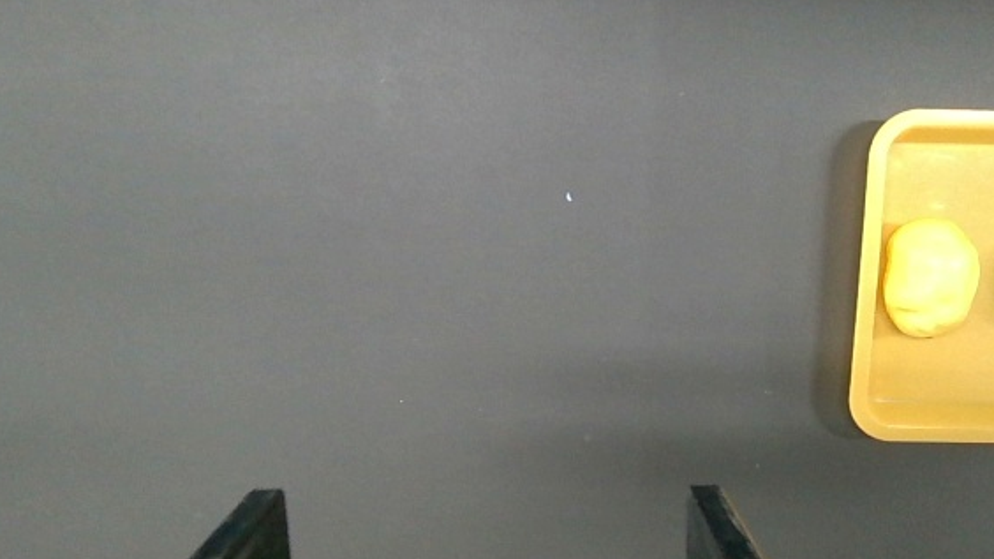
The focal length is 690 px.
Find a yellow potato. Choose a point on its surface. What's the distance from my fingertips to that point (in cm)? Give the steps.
Where the fingertips would meet: at (489, 532), depth ≈ 16.4 cm
Yellow potato: at (933, 274), depth ≈ 51.1 cm
Forward = object depth − fingertip depth = 51.1 − 16.4 = 34.7 cm
Right of the fingertips ≈ 31.2 cm
Down from the fingertips ≈ -6.2 cm
Total distance = √(forward² + right² + down²) = √(34.7² + 31.2² + (-6.2)²) = 47.1 cm
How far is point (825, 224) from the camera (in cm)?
55.8
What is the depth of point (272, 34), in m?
0.542
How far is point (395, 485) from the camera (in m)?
0.592
